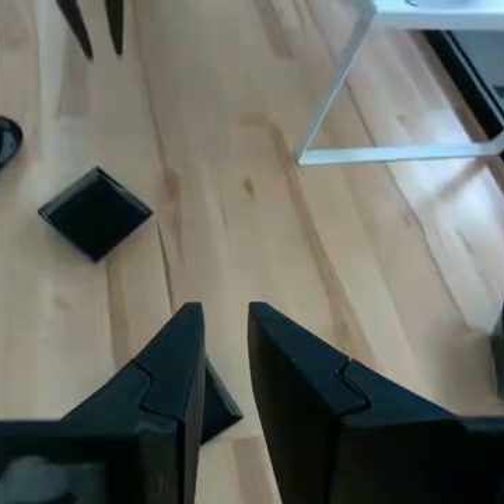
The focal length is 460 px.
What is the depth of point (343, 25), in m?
0.532
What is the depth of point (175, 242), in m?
0.356
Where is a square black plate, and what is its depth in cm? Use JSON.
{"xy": [97, 212], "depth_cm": 34.7}
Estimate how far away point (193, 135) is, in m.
0.413
